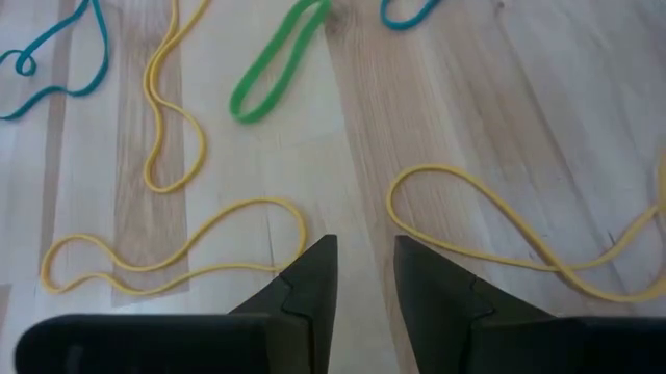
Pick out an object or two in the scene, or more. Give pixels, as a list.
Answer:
- teal band (62,73)
- green band (276,62)

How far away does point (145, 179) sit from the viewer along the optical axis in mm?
179

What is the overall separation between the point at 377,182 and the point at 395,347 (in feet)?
0.21

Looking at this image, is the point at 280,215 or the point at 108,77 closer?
the point at 280,215

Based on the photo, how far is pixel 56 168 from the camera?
0.20 meters

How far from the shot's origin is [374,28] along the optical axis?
0.539 feet

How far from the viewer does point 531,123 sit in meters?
0.13

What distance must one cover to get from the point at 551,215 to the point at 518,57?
67mm

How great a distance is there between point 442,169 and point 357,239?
0.04 meters

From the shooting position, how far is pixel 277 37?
181 millimetres

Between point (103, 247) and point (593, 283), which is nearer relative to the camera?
point (593, 283)

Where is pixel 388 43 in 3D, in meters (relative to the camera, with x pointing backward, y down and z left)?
(-0.160, -0.070, -0.026)

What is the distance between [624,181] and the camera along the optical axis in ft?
0.38

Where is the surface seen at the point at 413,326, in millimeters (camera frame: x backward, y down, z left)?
(-87, 36, -21)

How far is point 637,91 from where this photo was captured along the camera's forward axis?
0.404ft

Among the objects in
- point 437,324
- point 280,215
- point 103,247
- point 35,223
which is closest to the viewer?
point 437,324

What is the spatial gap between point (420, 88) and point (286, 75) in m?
0.07

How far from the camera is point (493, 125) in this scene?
0.443 ft
